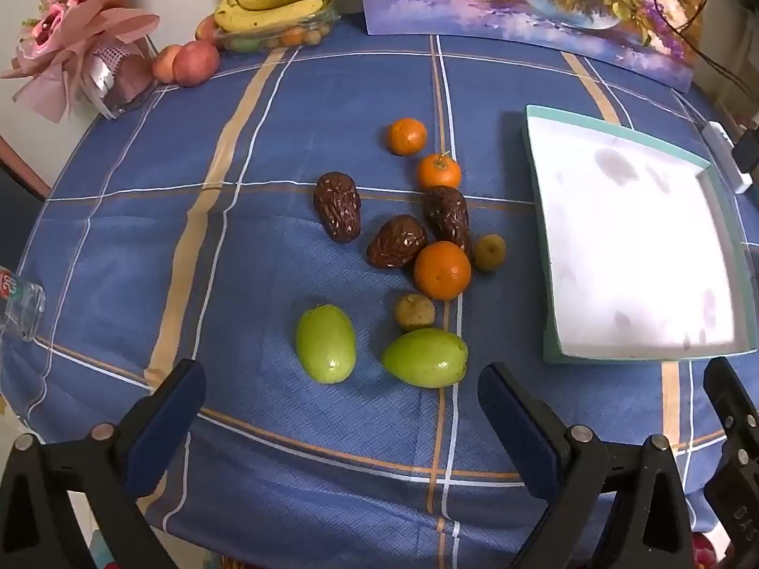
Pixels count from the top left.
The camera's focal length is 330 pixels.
Q: Could you tell me whether the dark wrinkled fruit at 334,195 would fit into a gap 8.2 centimeters wide?
A: yes
Q: To pick up the rounder green fruit at 326,348, how wide is it across?
A: approx. 3.7 centimeters
Q: Which is the more faraway one, the dark wrinkled fruit at 334,195 or the rounder green fruit at 326,348?
A: the dark wrinkled fruit
Q: Where along the depth axis is the small tan fruit at 414,310, counting from the camera?
A: approx. 19.9 centimeters
